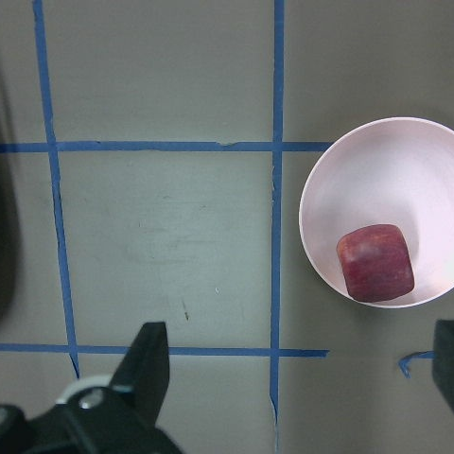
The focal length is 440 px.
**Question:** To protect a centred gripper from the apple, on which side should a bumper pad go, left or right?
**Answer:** right

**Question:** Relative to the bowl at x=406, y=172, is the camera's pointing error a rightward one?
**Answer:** no

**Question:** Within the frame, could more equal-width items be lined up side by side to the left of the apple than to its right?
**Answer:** yes

